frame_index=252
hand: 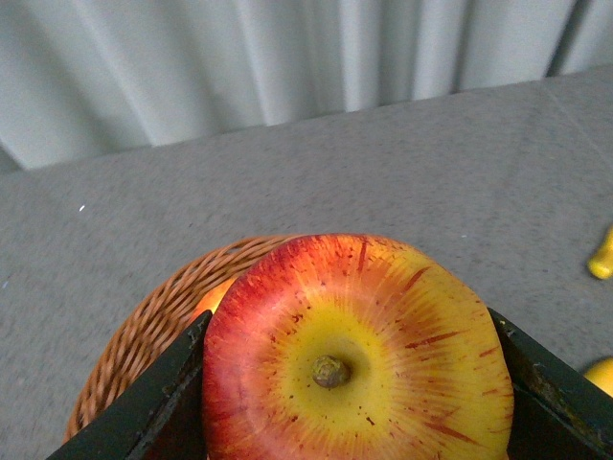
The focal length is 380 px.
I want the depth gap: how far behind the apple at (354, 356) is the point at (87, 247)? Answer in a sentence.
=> The difference in camera distance, the point at (87, 247) minus the apple at (354, 356), is 0.304 meters.
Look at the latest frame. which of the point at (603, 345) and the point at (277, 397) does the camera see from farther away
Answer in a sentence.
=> Measured from the camera, the farther of the point at (603, 345) and the point at (277, 397) is the point at (603, 345).
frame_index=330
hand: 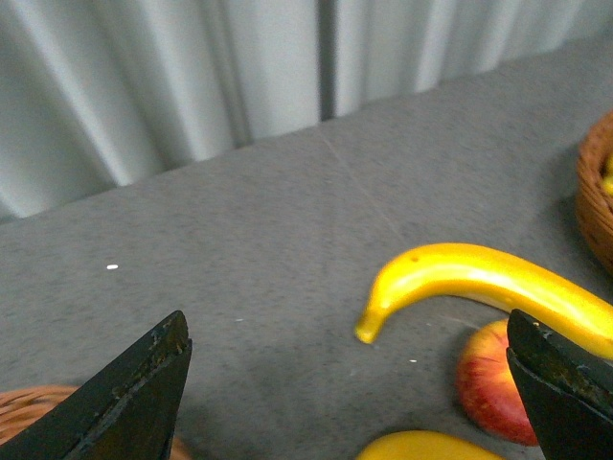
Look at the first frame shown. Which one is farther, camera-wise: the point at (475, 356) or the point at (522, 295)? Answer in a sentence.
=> Between the point at (475, 356) and the point at (522, 295), the more distant from the lens is the point at (522, 295).
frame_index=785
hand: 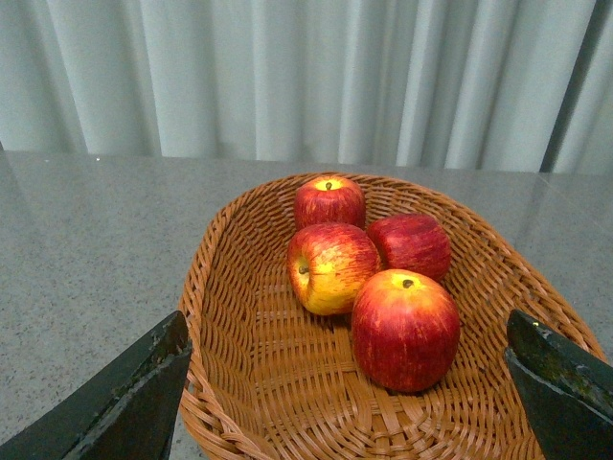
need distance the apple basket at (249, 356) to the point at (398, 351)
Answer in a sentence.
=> The distance from the apple basket at (249, 356) to the point at (398, 351) is 0.102 meters.
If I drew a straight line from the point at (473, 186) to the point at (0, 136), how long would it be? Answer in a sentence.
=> Taking depth into account, the point at (473, 186) and the point at (0, 136) are 0.794 meters apart.
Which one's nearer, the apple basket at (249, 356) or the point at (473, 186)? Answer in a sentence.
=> Comparing the apple basket at (249, 356) with the point at (473, 186), the nearer to the camera is the apple basket at (249, 356).
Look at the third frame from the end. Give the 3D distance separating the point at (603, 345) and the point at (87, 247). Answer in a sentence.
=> Between the point at (603, 345) and the point at (87, 247), the distance is 0.447 meters.
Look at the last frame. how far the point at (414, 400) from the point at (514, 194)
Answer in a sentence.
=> The point at (514, 194) lies at a distance from the point at (414, 400) of about 0.432 meters.
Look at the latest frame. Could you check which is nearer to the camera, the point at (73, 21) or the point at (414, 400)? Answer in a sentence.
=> The nearer to the camera, of the point at (73, 21) and the point at (414, 400), is the point at (414, 400).
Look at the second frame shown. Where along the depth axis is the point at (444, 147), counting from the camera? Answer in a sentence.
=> The point at (444, 147) has a depth from the camera of 0.432 meters.
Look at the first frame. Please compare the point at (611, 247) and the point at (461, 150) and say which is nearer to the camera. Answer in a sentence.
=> Comparing the point at (611, 247) with the point at (461, 150), the nearer to the camera is the point at (611, 247).
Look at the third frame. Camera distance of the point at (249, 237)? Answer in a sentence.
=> From where the picture was taken, the point at (249, 237) is about 0.358 meters away.
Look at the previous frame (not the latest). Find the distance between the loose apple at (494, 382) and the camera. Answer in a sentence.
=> The loose apple at (494, 382) lies at roughly 0.212 meters from the camera.
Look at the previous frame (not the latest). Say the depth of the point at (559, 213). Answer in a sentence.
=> The depth of the point at (559, 213) is 0.361 meters.
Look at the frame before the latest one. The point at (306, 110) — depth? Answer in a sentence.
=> Measured from the camera, the point at (306, 110) is 0.452 meters away.
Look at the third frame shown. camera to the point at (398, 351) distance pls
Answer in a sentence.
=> The camera depth at the point at (398, 351) is 0.220 meters.
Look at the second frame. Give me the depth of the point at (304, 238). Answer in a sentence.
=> Measured from the camera, the point at (304, 238) is 0.356 meters away.
